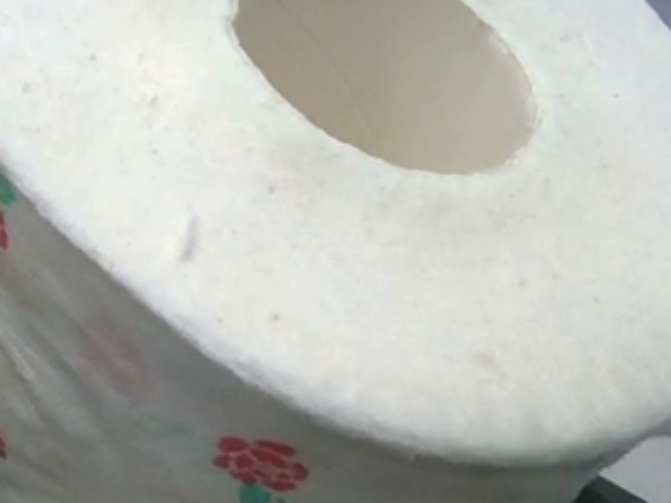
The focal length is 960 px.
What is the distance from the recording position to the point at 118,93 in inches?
3.69

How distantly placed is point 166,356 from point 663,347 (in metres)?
0.053

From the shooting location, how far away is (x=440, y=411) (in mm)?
87

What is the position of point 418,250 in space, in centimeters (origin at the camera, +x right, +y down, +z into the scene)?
(0.8, 0.0, 9.7)

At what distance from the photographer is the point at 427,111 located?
0.429ft

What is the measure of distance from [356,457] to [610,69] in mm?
72

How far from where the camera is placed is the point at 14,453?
108 mm

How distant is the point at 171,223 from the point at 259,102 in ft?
0.067

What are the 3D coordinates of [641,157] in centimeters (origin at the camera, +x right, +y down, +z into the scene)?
(3.7, -1.1, 12.3)

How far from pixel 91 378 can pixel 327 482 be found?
0.98 inches

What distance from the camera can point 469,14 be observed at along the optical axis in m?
0.130

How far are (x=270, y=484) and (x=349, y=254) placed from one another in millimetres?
23

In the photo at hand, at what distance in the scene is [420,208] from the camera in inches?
3.96

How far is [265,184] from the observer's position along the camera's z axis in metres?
0.094

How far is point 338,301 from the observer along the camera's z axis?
0.089 m

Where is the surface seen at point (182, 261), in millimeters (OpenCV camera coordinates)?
(-14, 1, 85)

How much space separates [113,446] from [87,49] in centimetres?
4.0

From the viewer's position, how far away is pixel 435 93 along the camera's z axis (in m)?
0.130
